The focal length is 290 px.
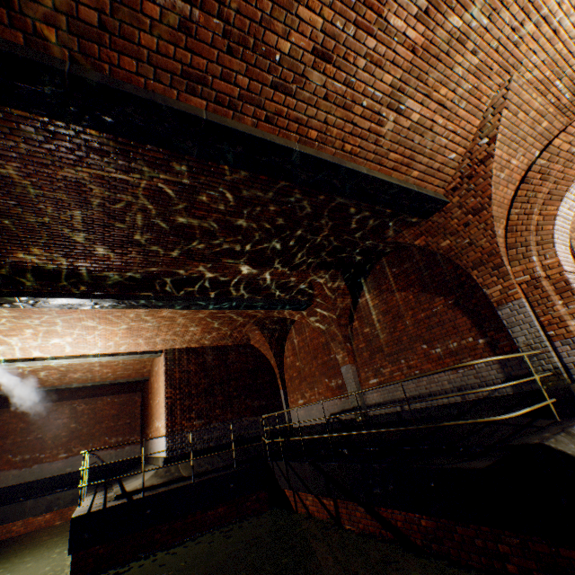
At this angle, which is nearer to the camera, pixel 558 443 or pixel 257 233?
pixel 558 443

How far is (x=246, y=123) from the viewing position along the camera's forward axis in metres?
3.55

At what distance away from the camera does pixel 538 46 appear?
3.72 m

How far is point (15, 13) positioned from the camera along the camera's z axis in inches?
92.9

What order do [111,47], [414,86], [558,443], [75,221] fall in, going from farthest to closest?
[75,221] → [414,86] → [558,443] → [111,47]

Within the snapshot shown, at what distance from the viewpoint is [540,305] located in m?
5.16

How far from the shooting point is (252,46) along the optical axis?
2.98 m

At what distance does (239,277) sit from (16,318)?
593cm

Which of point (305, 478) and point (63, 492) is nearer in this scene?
point (305, 478)

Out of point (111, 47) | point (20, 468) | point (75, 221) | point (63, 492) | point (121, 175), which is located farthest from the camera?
point (20, 468)

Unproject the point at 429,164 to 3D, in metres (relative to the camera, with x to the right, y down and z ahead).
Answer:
(2.43, -2.11, 4.95)

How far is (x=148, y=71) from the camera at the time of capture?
9.49 ft

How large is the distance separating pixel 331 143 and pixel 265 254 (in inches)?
134

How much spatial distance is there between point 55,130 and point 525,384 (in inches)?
324

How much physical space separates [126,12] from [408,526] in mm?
7686

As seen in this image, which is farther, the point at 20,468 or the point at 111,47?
the point at 20,468

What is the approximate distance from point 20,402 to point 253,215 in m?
18.6

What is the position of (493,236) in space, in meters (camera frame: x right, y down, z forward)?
(3.99, -0.98, 5.56)

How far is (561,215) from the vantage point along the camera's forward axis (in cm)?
522

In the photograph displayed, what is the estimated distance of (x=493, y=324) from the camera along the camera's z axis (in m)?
5.88

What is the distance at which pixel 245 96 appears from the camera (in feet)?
10.9

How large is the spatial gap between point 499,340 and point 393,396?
3.17 metres

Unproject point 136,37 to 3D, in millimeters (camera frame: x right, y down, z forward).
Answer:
(-1410, -2330, 2678)
